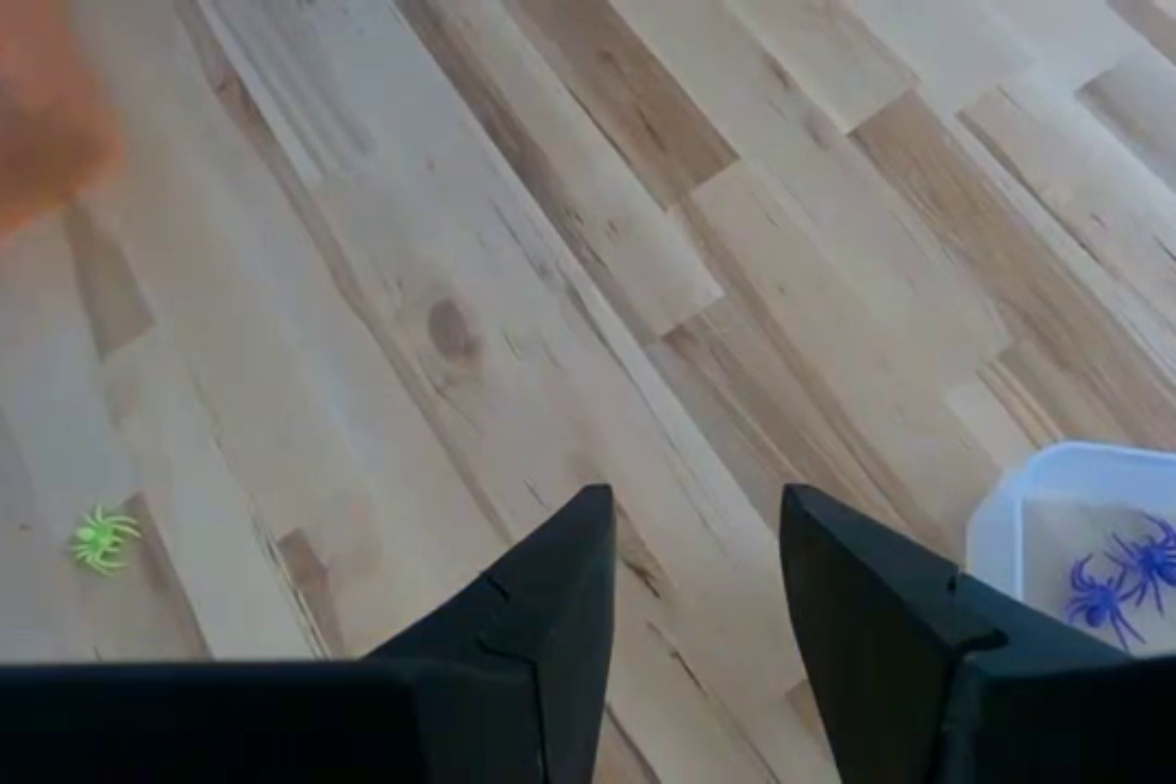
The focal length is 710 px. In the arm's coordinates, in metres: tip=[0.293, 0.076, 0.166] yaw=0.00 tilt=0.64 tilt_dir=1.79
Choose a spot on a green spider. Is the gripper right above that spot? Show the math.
Green spider: at (101, 532)
Going straight down, the gripper lands at: (743, 553)
Error right in the picture ≈ -0.284 m
Error up in the picture ≈ 0.009 m
Picture right, in the arm's axes = (cos(yaw), sin(yaw)) = (cos(0.00), sin(0.00)) = (1.000, 0.000)
Picture up, in the arm's axes = (-sin(yaw), cos(yaw)) = (0.000, 1.000)
Move = error right * picture right + error up * picture up = -0.284 * (1.000, 0.000) + 0.009 * (0.000, 1.000) = (-0.284, 0.009) m
New position = tip + move = (0.293, 0.076) + (-0.284, 0.009) = (0.009, 0.085) m
Length of the move = sqrt((-0.284)^2 + 0.009^2) = 0.284 m
Lined up (within 0.02 m)? 0.284 >= 0.02, so no
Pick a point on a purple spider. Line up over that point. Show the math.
Purple spider: at (1094, 606)
Going straight down, the gripper lands at: (743, 553)
Error right in the picture ≈ 0.128 m
Error up in the picture ≈ -0.020 m
Picture right, in the arm's axes = (cos(yaw), sin(yaw)) = (cos(0.00), sin(0.00)) = (1.000, 0.000)
Picture up, in the arm's axes = (-sin(yaw), cos(yaw)) = (0.000, 1.000)
Move = error right * picture right + error up * picture up = 0.128 * (1.000, 0.000) + (-0.020) * (0.000, 1.000) = (0.128, -0.020) m
New position = tip + move = (0.293, 0.076) + (0.128, -0.020) = (0.421, 0.056) m
Length of the move = sqrt(0.128^2 + (-0.020)^2) = 0.130 m
Lined up before moving (within 0.02 m)? 0.130 >= 0.02, so no
